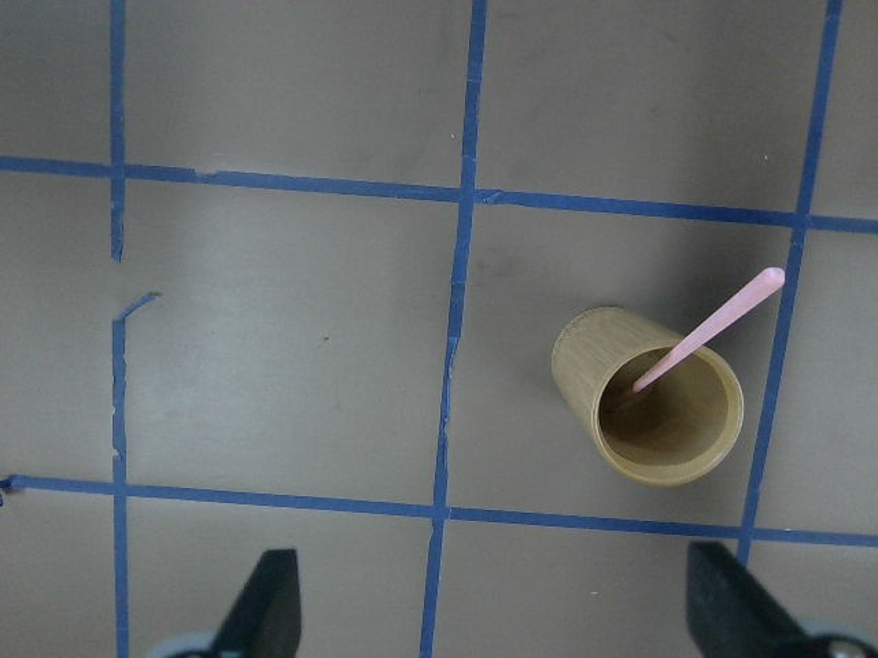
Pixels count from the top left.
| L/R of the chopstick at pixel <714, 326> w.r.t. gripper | Right |
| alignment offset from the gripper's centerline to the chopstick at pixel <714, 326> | Right 11.3 cm, up 4.4 cm |
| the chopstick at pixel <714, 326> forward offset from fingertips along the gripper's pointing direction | 13.9 cm |
